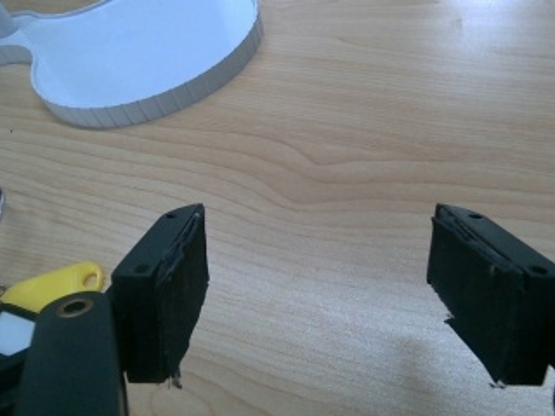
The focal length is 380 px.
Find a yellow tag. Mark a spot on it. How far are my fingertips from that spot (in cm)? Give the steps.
Where the fingertips would meet: at (315, 229), depth ≈ 11.2 cm
Yellow tag: at (33, 292), depth ≈ 16.7 cm
Forward = object depth - fingertip depth = 16.7 - 11.2 = 5.5 cm
Right of the fingertips ≈ -12.1 cm
Down from the fingertips ≈ 3.1 cm
Straight-line distance = √(forward² + right² + down²) = √(5.5² + (-12.1)² + 3.1²) = 13.6 cm
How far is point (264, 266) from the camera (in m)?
0.161
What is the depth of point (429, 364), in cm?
12.9
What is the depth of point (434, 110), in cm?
19.7
